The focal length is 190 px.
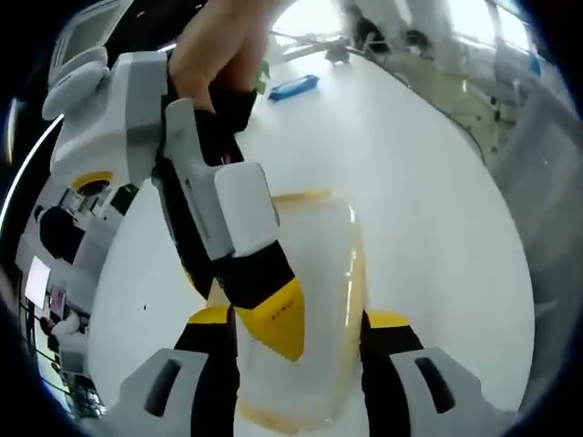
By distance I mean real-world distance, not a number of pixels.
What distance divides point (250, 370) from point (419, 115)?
47.4cm

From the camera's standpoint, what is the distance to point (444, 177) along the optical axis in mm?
193

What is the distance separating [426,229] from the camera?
0.172 metres

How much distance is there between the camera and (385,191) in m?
0.217

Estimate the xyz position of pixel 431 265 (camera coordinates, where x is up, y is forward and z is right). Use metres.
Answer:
(-0.044, 0.151, 0.130)

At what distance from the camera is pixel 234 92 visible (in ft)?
0.312

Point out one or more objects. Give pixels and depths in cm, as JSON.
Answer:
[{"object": "white worktop", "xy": [436, 209], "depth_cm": 17.8}]

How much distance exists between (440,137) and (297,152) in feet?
0.834

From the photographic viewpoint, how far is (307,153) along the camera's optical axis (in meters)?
0.317

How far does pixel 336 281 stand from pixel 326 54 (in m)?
0.978

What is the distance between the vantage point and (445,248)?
15.2cm

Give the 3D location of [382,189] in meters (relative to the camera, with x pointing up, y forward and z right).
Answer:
(0.037, 0.221, 0.104)

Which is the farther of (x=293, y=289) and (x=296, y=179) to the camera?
(x=296, y=179)

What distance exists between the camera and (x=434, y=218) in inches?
6.83

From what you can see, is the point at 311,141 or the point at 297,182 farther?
the point at 311,141

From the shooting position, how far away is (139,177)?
83 millimetres

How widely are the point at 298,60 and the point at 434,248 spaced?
5.284 ft

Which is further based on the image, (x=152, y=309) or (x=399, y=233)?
(x=152, y=309)
